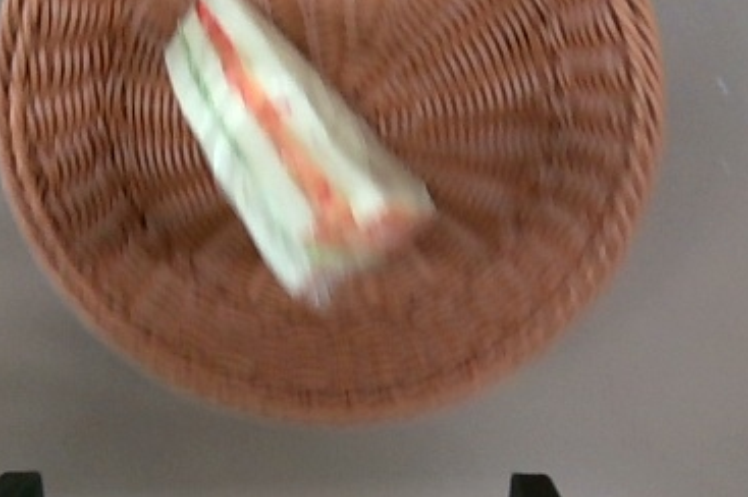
Determine the physical width of the sandwich seen at [292, 166]. (Unit: mm)
Answer: 59
Give the depth of the sandwich seen at [292, 166] relative to the camera. (Unit: mm)
Answer: 297
